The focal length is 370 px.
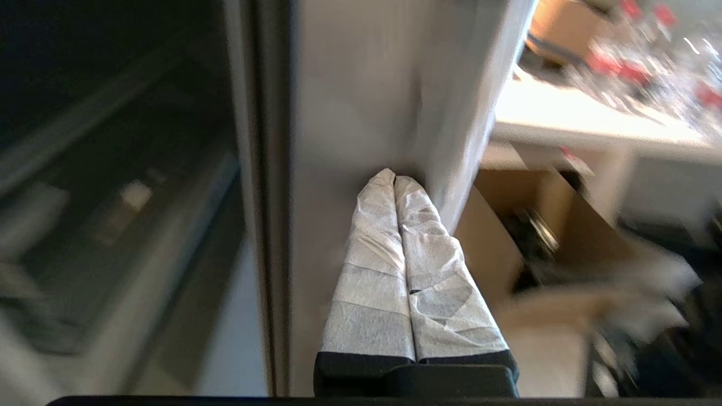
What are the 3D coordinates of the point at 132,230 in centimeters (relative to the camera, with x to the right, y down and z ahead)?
(-23.8, 2.4, 37.7)

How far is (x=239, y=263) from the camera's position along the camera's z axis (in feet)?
1.616

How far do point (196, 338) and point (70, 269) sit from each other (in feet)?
0.499

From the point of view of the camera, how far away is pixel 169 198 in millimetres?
447

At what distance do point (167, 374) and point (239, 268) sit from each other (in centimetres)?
15.1

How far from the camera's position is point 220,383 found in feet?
1.297

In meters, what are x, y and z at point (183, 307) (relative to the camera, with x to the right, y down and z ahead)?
(-0.211, 0.119, 0.431)

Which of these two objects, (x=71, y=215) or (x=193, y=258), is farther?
(x=193, y=258)

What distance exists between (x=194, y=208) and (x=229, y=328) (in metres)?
0.174

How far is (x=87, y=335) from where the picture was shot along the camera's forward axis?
1.015 feet

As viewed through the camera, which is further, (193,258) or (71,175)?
(193,258)

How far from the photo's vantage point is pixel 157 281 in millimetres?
410

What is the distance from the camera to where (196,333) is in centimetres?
40.7

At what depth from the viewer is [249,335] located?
502 millimetres

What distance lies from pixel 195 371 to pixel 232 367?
0.067 m

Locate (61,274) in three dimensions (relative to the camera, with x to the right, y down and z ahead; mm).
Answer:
(-238, 53, 287)

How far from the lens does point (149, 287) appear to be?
397mm

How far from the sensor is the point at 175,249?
17.80 inches

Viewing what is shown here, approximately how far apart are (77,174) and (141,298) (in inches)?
5.74

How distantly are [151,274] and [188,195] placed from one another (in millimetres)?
122
